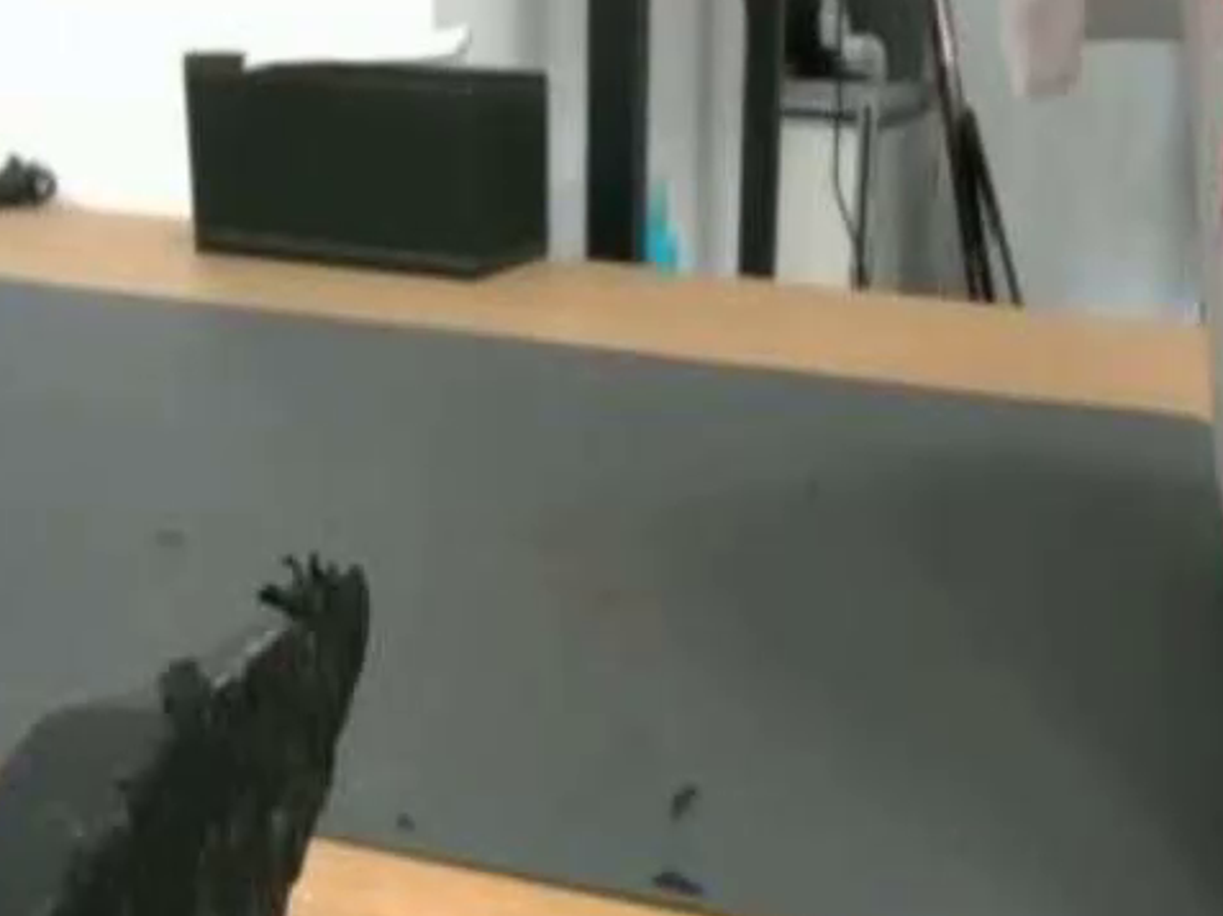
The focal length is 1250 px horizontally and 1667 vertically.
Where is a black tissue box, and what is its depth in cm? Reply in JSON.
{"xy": [344, 165], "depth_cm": 78.6}
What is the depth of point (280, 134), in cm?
78.6
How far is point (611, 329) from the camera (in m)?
0.68
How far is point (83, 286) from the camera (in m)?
0.70
